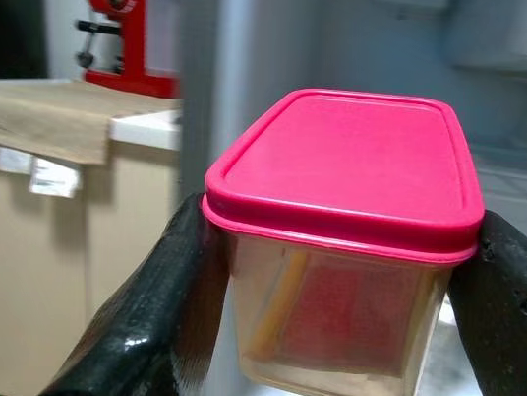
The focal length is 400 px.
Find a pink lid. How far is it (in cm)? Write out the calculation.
Location: (343, 170)
Edge pixels: (225, 152), (479, 188)
Apparent size = √((479 − 225)² + (188 − 152)²) = 257 px
Actual size ≈ 5.8 cm
Distance from the camera = focal length × actual size ÷ apparent size = 400 × 5.8 ÷ 257 = 9.0 cm
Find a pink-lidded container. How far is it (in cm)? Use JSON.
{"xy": [346, 198], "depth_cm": 7.9}
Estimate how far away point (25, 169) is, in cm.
67.4
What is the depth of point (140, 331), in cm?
5.6
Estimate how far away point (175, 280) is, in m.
0.064
